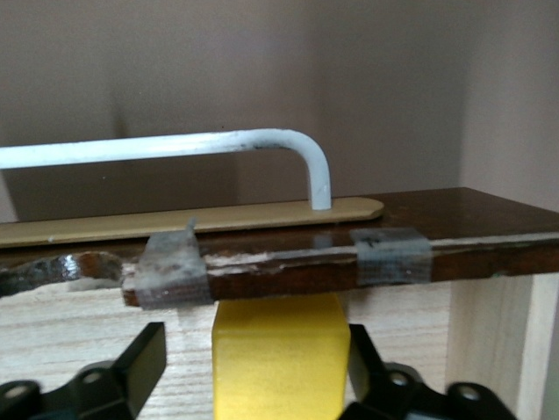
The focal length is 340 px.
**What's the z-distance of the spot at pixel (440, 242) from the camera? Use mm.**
Approx. 95 mm

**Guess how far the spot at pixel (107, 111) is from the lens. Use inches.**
Approx. 9.7 in

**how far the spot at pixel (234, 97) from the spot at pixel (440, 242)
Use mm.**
Approx. 194 mm

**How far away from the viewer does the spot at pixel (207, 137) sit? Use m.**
Approx. 0.118 m

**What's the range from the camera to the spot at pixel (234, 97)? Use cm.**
Approx. 24.7 cm

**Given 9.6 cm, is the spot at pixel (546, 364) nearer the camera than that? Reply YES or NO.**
NO

